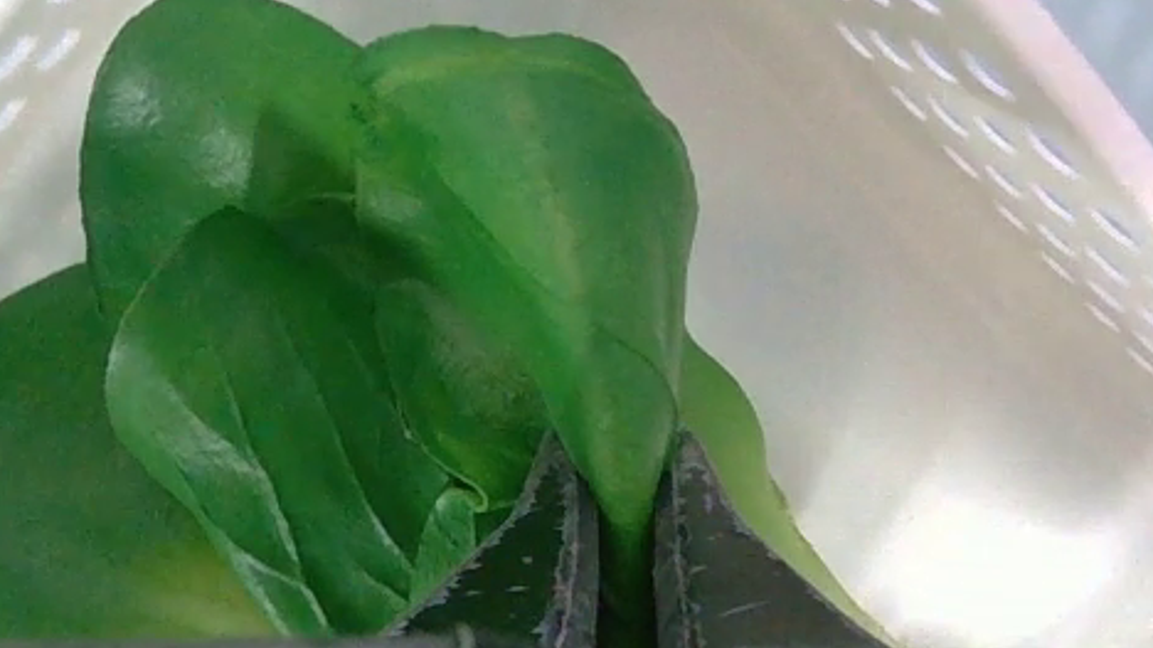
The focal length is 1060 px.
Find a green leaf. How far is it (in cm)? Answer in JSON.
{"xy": [254, 415], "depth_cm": 13.4}
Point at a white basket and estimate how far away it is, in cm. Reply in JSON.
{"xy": [1087, 471], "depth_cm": 24.3}
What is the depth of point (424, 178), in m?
0.120
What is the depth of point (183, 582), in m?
0.142
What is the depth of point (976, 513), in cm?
24.2
